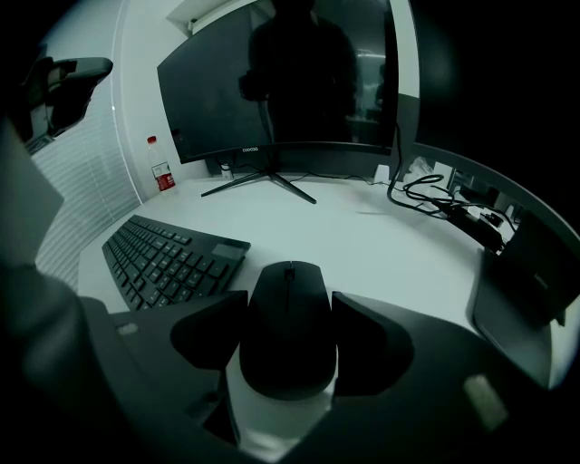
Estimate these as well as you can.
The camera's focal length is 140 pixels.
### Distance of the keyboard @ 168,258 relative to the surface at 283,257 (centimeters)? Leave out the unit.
15.1

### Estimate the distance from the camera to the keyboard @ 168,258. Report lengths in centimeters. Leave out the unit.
13.9

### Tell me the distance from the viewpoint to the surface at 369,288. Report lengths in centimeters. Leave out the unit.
12.1

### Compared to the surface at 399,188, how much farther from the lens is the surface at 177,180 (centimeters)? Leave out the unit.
26.6

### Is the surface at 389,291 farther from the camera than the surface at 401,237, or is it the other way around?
surface at 401,237

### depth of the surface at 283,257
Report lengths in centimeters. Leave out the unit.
16.2

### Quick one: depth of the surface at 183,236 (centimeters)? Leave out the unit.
17.1

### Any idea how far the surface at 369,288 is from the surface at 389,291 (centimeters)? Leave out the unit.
2.2

